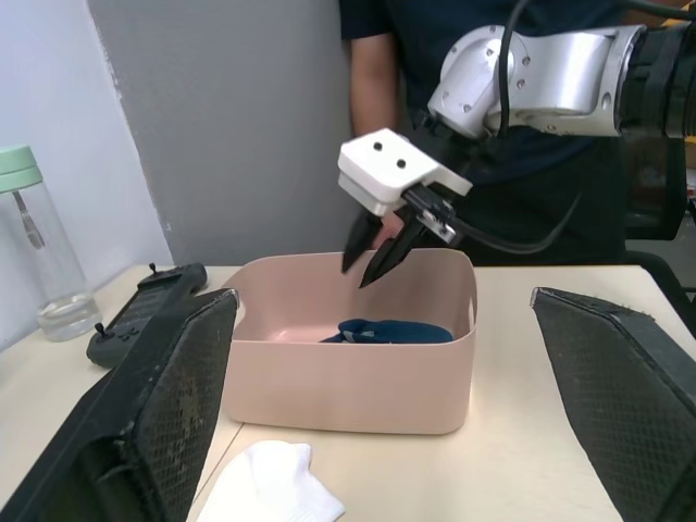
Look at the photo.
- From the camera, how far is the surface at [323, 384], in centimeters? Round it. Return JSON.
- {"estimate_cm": 32}
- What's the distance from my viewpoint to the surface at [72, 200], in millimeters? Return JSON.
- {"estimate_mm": 660}
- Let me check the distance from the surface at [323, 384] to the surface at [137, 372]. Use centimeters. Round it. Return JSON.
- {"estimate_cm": 27}
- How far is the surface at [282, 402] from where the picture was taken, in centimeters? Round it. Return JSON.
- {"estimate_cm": 35}
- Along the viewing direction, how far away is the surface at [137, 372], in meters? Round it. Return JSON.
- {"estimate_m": 0.06}
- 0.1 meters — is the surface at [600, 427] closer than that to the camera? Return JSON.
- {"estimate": true}
